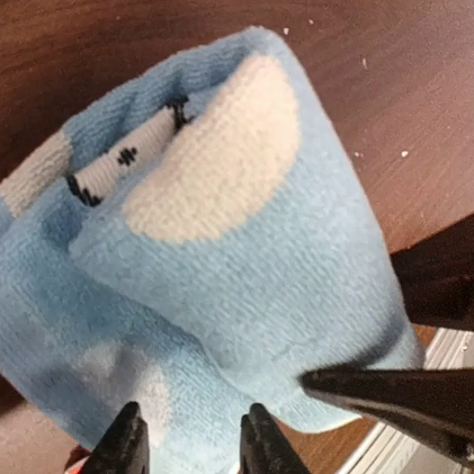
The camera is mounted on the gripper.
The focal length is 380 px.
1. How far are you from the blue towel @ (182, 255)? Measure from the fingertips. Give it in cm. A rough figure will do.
approx 5 cm
